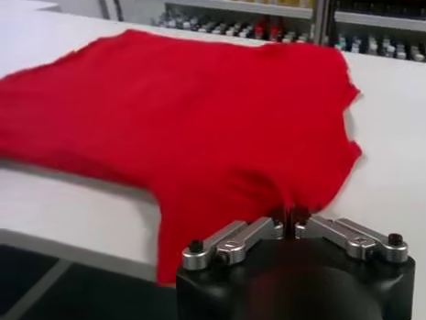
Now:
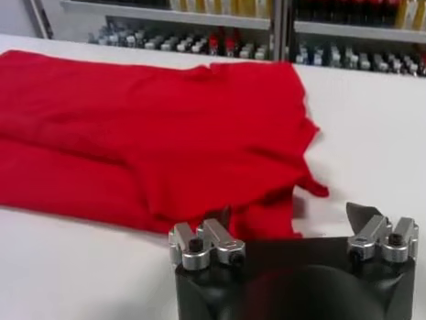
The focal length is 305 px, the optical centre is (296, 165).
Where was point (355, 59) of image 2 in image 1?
[392, 49]
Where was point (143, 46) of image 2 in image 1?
[197, 31]
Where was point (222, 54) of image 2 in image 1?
[267, 40]
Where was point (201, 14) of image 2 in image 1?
[250, 3]
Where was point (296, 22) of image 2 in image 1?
[337, 12]
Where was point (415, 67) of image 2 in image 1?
out of view
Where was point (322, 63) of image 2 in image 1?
[360, 52]
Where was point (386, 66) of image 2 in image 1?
[422, 57]
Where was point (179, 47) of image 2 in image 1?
[227, 32]
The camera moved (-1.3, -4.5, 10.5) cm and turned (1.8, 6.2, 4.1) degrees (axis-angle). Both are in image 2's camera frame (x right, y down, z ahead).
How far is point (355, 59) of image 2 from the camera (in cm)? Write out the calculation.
Match in image 1: (392, 49)
Lens distortion: small
Without the rotation = (392, 49) rotated by (-1.8, -6.2, -4.1) degrees = (348, 58)
Disparity in x = 348 - 355 = -7 px, too small to triangulate
Depth by eye ≈ 135.5 cm
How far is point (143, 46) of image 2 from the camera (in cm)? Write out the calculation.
Match in image 1: (197, 31)
Lens distortion: small
Without the rotation = (197, 31) rotated by (-1.8, -6.2, -4.1) degrees = (151, 45)
Disparity in x = 151 - 143 = 8 px, too small to triangulate
Depth by eye ≈ 139.0 cm
